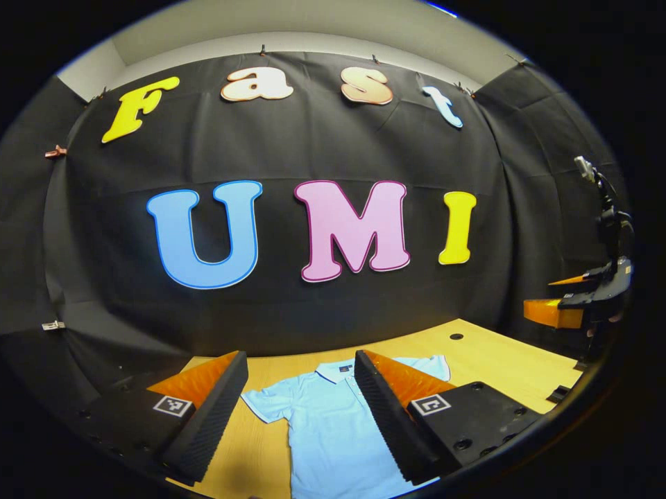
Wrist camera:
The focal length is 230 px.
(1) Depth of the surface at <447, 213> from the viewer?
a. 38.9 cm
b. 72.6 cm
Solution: b
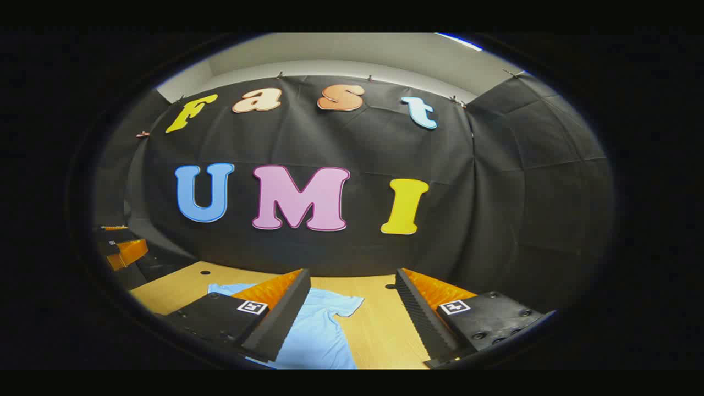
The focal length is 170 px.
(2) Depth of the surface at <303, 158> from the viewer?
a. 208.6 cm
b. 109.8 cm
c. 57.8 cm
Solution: c
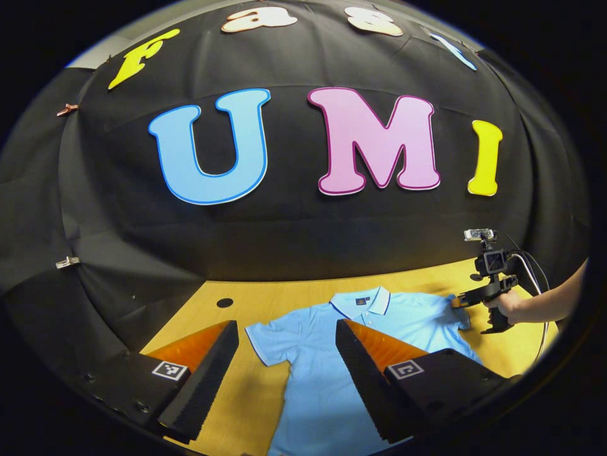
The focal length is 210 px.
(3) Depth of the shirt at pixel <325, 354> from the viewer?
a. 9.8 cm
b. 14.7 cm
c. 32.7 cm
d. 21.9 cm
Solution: c
